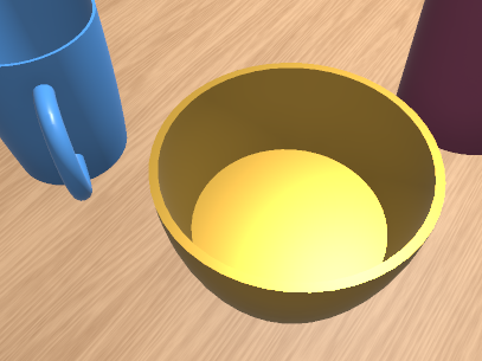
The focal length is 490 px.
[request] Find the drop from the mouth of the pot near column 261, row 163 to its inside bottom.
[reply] 5 cm
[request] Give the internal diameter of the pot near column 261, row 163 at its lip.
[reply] 13 cm
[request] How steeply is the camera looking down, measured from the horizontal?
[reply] 52 degrees
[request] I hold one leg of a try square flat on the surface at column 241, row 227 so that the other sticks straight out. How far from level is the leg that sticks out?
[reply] 90 degrees
